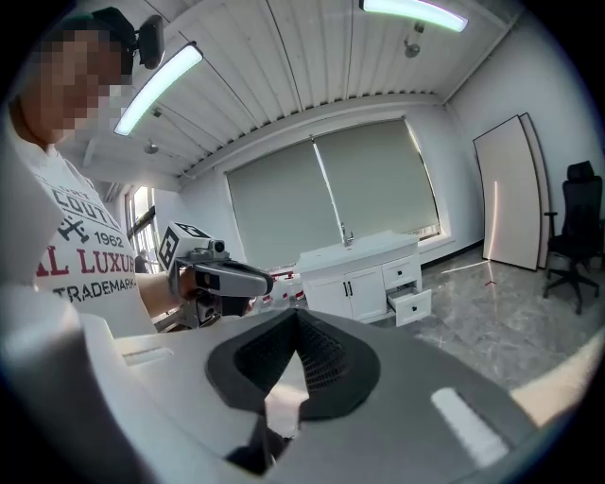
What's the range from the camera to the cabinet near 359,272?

3.5 feet.

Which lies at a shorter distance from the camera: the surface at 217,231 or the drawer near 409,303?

The drawer near 409,303.

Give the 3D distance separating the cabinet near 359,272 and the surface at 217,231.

8.2 feet.

